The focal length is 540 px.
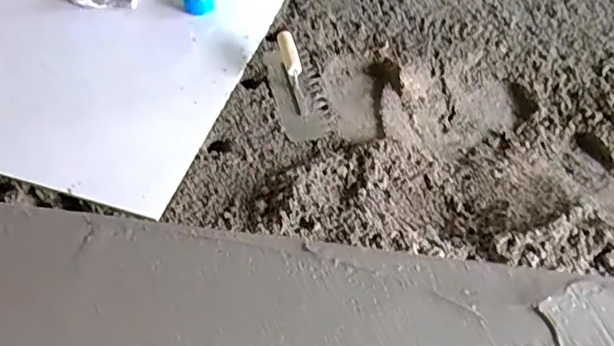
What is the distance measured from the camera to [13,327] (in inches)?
24.20

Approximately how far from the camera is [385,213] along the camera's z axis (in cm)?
97.2

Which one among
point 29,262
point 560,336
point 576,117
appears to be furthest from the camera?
point 576,117

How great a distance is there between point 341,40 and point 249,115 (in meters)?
0.357

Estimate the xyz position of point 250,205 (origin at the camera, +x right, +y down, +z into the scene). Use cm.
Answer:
(-10.2, 5.8, 98.2)

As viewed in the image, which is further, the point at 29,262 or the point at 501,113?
the point at 501,113

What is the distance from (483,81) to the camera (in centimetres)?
127.3

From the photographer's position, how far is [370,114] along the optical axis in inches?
46.05

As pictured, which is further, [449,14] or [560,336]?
[449,14]

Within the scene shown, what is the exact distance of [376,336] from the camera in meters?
0.566

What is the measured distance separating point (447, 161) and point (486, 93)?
9.70 inches

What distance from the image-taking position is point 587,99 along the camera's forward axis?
1213 mm

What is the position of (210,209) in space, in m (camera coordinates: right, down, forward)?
(-0.177, 0.067, 0.993)

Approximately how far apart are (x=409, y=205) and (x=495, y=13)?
633mm

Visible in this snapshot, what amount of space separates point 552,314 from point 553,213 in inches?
17.60

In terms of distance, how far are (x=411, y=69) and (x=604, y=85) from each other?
1.403ft

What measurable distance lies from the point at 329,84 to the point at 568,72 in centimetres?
54.7

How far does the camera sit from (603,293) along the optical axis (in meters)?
0.588

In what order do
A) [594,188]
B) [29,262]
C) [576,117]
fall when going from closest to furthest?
[29,262] < [594,188] < [576,117]

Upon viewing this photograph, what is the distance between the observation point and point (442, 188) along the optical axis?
1.061 metres

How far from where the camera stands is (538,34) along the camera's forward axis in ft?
4.265

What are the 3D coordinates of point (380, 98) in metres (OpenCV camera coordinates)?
(0.165, -0.168, 1.217)

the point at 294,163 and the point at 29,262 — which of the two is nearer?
the point at 29,262
